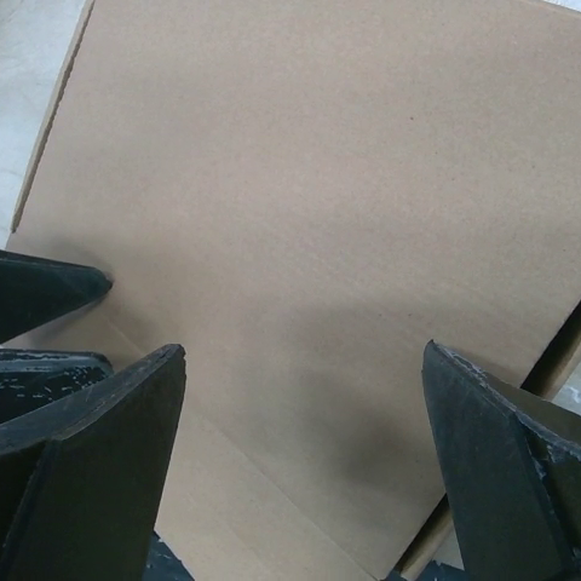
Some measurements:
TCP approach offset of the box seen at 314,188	5.9 cm.
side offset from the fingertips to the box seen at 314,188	0.4 cm to the right.
